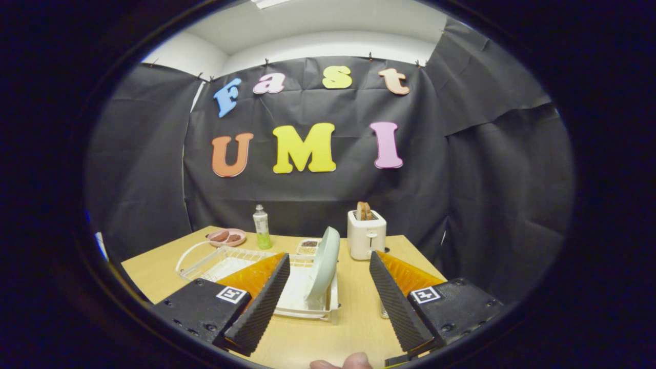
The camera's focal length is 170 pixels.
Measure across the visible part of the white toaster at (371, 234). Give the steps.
Physical size ~ 13.3 cm
Edges: (347, 234), (386, 234)
Size in the image = 386 - 347 = 39 px
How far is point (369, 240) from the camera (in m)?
0.517
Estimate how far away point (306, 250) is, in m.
0.609
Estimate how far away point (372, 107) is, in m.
0.894
